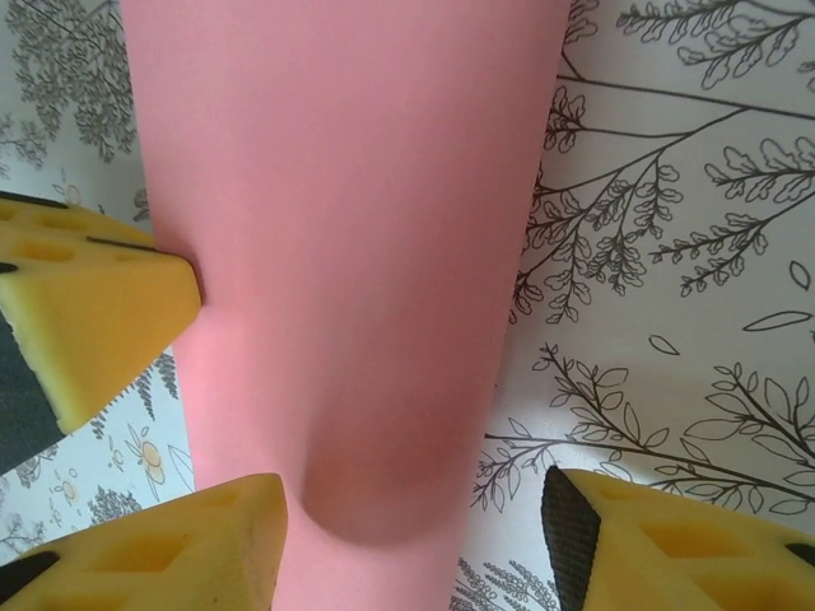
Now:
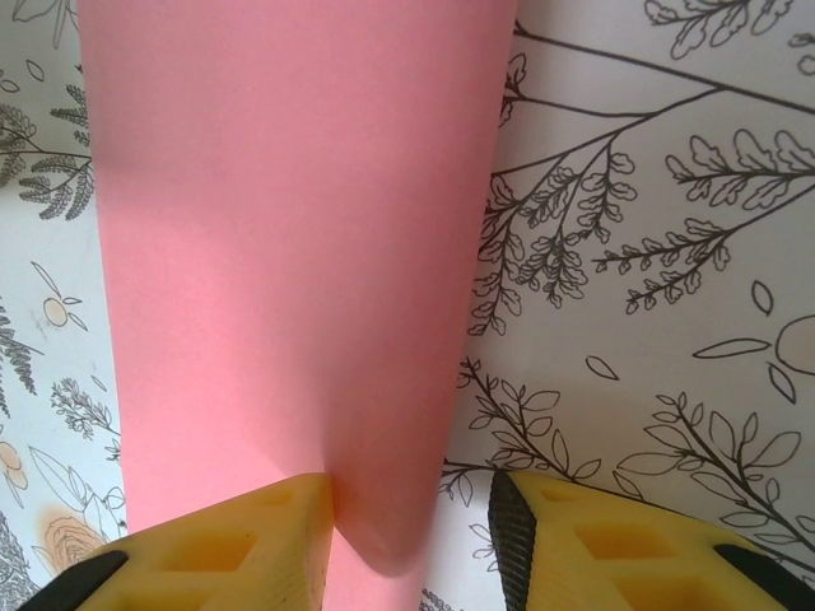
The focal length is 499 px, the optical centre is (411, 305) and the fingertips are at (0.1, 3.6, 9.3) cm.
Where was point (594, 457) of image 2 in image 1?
[662, 426]
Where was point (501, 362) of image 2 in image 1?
[575, 345]
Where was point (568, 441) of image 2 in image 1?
[638, 412]
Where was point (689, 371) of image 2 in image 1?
[741, 343]
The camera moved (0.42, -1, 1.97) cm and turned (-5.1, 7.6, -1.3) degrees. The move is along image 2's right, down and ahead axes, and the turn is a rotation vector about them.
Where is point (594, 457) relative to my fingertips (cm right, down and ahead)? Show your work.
Same point in image 1: (662, 426)
Lens distortion: small
With the camera's turn undone = (662, 426) rotated by (5.1, -7.6, 1.3) degrees = (578, 379)
Shift in y = 379 - 457 = -78 px
Pixels from centre = 379 - 305 = 74 px
Depth = (focal length · move down - pixels from centre · move ahead) / shift = (499 · (-1) - 74 · 1.97) / (-78) = (-499 - 145.78) / (-78) = -644.78 / (-78) = 8.3 cm
Right of the camera = (x - centre x) · depth / focal length = (594 - 411) · 8.3 / 499 = 3.0 cm
Down from the camera = (y - centre y) · depth / focal length = (457 - 305) · 8.3 / 499 = 2.5 cm
Offset = (right, down, depth) - fingertips = (3.0, 2.5, 8.3) - (0.1, 3.6, 9.3) = (2.9, -1.1, -1.0) cm
Would closing now pinch that exact spot? maybe
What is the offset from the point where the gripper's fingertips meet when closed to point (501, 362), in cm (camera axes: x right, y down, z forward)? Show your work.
Same point in image 1: (575, 345)
Lens distortion: small
With the camera's turn undone = (575, 345) rotated by (5.1, -7.6, 1.3) degrees = (503, 303)
Shift in y = 303 - 362 = -59 px
Pixels from centre = 303 - 305 = -2 px
Depth = (focal length · move down - pixels from centre · move ahead) / shift = (499 · (-1) - (-2) · 1.97) / (-59) = (-499 - (-3.94)) / (-59) = -495.06 / (-59) = 8.4 cm
Right of the camera = (x - centre x) · depth / focal length = (501 - 411) · 8.4 / 499 = 1.5 cm
Down from the camera = (y - centre y) · depth / focal length = (362 - 305) · 8.4 / 499 = 1.0 cm
Offset = (right, down, depth) - fingertips = (1.5, 1.0, 8.4) - (0.1, 3.6, 9.3) = (1.4, -2.6, -0.9) cm
Would closing now pinch that exact spot? no
